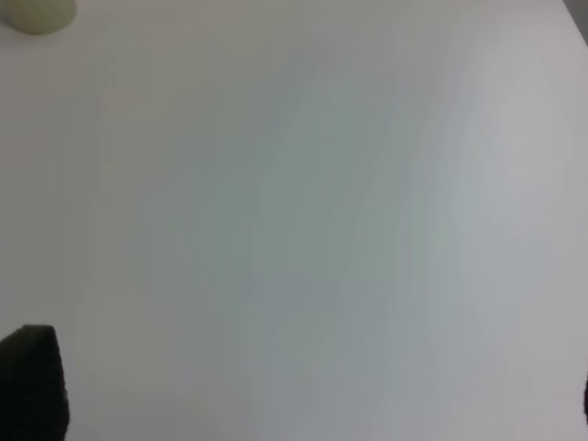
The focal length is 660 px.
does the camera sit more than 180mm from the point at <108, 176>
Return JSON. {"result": true}
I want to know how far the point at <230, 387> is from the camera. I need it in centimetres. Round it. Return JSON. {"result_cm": 34}
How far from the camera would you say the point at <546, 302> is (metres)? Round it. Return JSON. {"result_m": 0.37}
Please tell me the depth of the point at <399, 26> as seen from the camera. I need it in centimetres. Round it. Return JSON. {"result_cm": 53}
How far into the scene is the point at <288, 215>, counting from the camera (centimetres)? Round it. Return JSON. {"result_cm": 41}
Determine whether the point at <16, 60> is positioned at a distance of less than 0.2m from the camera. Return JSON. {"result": false}
